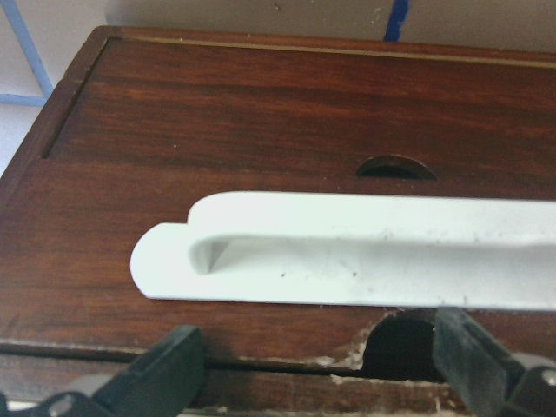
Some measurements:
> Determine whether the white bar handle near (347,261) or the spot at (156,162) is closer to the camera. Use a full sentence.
Out of the white bar handle near (347,261) and the spot at (156,162), closest to the camera is the white bar handle near (347,261).
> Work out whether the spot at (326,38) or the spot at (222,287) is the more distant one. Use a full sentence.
Of the spot at (326,38) and the spot at (222,287), the one with the larger depth is the spot at (326,38).
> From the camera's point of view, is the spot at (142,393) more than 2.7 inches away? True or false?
true
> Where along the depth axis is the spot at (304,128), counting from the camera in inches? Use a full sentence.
From where the picture was taken, the spot at (304,128) is about 8.1 inches away.
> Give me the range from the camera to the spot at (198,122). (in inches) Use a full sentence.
The depth of the spot at (198,122) is 8.0 inches.
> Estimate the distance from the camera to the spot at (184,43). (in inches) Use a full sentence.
Measured from the camera, the spot at (184,43) is 9.7 inches away.
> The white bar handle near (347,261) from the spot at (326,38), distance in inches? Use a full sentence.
The 3D distance between the white bar handle near (347,261) and the spot at (326,38) comes to 6.6 inches.
